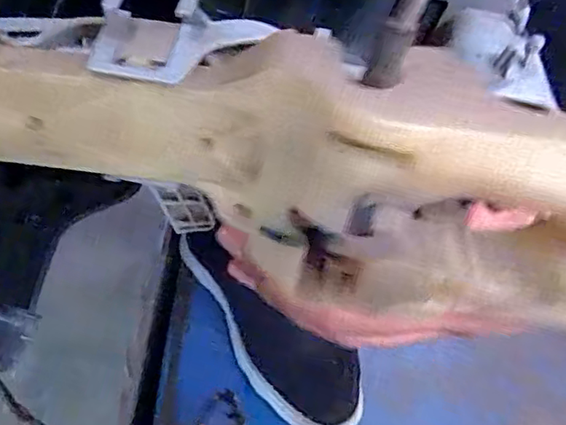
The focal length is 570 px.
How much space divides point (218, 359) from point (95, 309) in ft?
0.471

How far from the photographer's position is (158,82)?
0.139 meters

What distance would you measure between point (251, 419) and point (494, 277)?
0.416 metres

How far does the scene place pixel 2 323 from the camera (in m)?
0.279

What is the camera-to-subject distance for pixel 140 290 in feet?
2.038

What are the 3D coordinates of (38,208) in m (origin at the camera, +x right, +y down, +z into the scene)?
(-0.159, -0.003, 0.348)

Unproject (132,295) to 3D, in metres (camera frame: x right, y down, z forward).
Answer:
(-0.168, 0.091, 0.612)

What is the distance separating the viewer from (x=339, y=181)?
0.137 metres

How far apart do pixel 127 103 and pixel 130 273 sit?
0.508m

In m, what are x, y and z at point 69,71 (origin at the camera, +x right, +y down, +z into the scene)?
(-0.056, -0.037, 0.139)

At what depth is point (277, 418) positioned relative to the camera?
0.536 meters

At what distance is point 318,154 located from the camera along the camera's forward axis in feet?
0.445

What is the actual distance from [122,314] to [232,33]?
49.8 cm

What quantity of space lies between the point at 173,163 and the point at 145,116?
17 millimetres

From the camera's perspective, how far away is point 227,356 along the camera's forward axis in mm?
572

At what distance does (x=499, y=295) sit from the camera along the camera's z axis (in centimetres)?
15.7

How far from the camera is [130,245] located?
64.8 cm

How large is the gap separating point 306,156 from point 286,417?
17.51 inches
